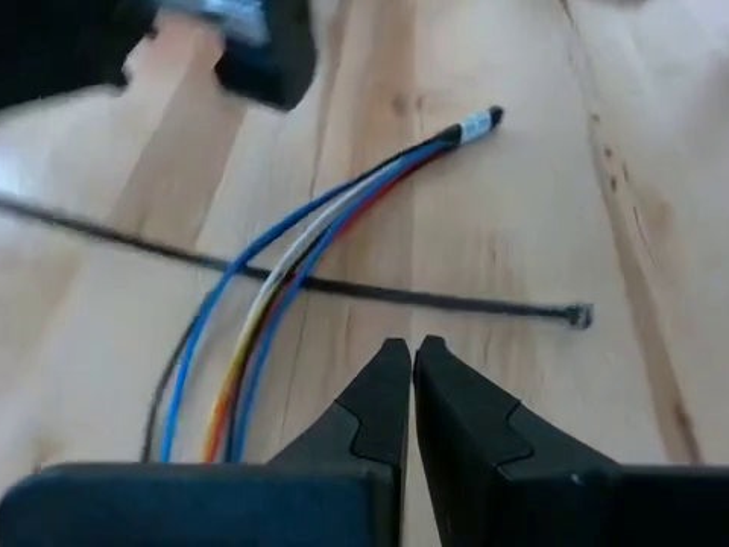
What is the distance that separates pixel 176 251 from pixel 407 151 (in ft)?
0.38

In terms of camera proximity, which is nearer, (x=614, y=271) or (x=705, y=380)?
(x=705, y=380)

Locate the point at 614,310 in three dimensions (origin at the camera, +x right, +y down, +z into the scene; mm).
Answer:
(91, 14, 179)

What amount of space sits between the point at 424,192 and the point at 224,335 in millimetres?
106

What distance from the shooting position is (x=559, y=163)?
9.04 inches

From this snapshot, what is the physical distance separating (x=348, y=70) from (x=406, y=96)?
42 millimetres

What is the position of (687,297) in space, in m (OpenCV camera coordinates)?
(0.120, 0.009, 0.182)

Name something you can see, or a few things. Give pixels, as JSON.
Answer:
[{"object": "black zip tie", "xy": [372, 289]}, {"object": "cables", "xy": [312, 242]}]

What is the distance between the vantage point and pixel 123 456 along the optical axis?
0.15 meters

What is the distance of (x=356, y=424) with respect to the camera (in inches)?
2.64

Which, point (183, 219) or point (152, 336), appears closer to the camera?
point (152, 336)

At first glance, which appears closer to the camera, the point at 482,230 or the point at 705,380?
the point at 705,380

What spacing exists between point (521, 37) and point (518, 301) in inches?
7.93

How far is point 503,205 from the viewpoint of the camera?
21.3 centimetres

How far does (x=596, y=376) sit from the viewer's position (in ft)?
0.53

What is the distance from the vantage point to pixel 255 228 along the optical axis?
0.678ft

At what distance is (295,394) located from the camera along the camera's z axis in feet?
0.53

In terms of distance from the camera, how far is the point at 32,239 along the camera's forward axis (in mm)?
205
